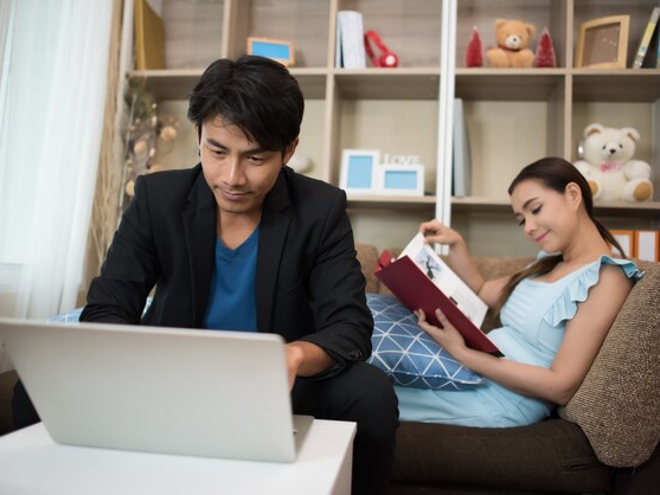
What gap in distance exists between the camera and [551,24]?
2505 millimetres

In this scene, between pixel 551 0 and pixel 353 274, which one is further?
pixel 551 0

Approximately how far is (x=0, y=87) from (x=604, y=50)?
6.82ft

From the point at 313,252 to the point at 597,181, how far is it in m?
1.52

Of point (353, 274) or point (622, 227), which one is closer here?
point (353, 274)

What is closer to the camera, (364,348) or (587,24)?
(364,348)

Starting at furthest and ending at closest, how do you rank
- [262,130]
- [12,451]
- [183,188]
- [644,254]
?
[644,254] → [183,188] → [262,130] → [12,451]

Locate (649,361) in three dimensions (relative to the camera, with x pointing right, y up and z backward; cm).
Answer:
(60, -21, -113)

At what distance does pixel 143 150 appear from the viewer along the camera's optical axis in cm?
241

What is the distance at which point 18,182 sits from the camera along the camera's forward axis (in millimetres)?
1679

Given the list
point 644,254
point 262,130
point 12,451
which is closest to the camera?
point 12,451

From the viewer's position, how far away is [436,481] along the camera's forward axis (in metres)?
1.24

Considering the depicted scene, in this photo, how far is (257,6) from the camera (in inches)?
108

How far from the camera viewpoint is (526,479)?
1182mm

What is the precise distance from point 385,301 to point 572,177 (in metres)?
0.59

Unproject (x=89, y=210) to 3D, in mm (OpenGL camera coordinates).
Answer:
(-843, 131, -2059)

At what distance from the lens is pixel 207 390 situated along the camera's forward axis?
23.2 inches

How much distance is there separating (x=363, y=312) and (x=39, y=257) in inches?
48.2

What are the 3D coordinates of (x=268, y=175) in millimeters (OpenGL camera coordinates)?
(-106, 123, -1016)

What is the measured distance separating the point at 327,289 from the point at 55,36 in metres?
1.36

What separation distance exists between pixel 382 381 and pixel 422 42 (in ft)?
6.78

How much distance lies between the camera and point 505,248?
2556 mm

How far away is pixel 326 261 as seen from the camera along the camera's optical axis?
44.3 inches
